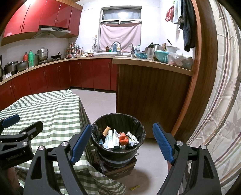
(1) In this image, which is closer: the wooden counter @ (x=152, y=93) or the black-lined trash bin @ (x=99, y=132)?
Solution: black-lined trash bin
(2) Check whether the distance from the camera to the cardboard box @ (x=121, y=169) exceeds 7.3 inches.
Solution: Yes.
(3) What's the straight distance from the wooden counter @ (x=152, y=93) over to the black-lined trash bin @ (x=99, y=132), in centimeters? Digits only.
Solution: 45.7
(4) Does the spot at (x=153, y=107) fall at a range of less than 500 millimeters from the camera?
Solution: No.
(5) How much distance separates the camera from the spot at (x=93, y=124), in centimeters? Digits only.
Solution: 36.6
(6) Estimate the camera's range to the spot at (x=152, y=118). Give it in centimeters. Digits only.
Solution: 74.3
